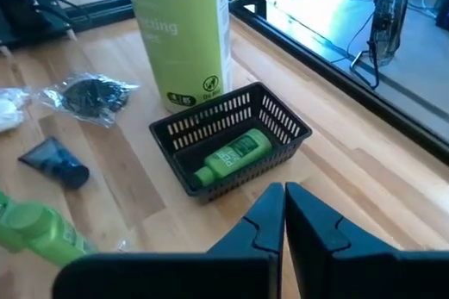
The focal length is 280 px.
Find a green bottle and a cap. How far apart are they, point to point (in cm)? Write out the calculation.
Green bottle: pixel (250, 146), depth ≈ 33.2 cm
Cap: pixel (29, 216), depth ≈ 19.5 cm
Difference in the image plane ≈ 15.9 cm
Depth difference = 33.2 − 19.5 = 13.7 cm
Total distance = √(difference in the image plane² + depth difference²) = √(15.9² + 13.7²) = 21.0 cm
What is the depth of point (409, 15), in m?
2.61
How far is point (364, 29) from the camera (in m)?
2.36
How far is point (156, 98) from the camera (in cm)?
42.5
